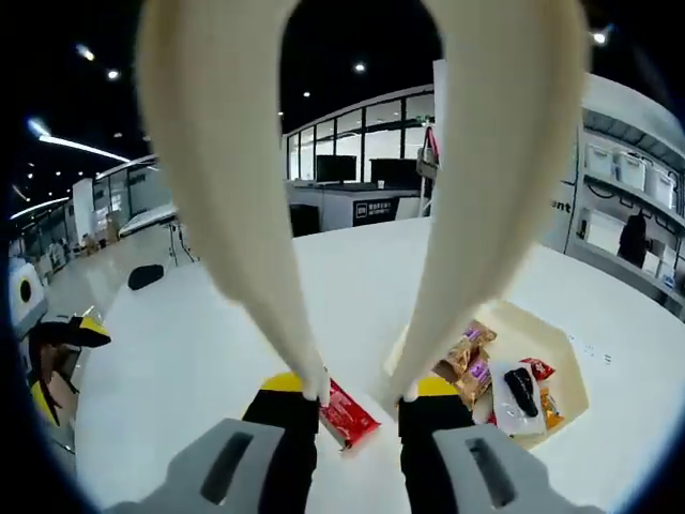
Estimate how far from the lens the surface at (368, 185) is.
Answer:
2350 mm
Please identify which of the surface at (417, 235) and the surface at (185, 356) is nearest the camera.
Answer:
the surface at (185, 356)
Find which of the surface at (225, 416) and the surface at (416, 126) lies farther from the camera.
Answer:
the surface at (416, 126)
